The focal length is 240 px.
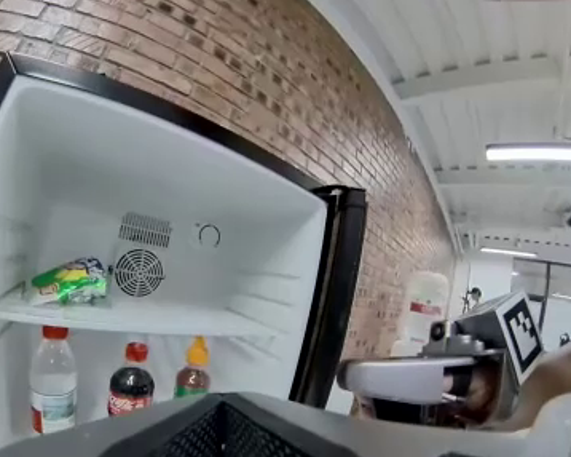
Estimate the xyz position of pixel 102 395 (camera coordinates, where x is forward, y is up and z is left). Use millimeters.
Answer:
(259, -274, 289)

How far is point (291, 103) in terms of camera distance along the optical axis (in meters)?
0.85

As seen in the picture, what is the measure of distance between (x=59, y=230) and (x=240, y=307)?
0.33m

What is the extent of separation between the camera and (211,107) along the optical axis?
611 mm

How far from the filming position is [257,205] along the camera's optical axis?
369 mm

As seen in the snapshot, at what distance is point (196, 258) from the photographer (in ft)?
1.36

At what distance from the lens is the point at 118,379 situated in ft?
0.68

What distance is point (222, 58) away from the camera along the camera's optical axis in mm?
642

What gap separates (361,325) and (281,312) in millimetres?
1233

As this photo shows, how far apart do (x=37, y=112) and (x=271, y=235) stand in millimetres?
349

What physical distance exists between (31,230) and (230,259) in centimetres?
33.8

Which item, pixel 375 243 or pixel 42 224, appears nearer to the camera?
pixel 42 224

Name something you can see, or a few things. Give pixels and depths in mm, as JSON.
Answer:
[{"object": "green snack packet", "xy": [67, 283], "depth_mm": 185}]

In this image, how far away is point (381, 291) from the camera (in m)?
1.60

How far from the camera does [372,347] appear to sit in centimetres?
160.5

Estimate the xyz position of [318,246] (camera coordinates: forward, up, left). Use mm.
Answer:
(343, -25, -45)

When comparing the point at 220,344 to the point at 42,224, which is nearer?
the point at 42,224

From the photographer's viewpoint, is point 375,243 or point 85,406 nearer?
point 85,406
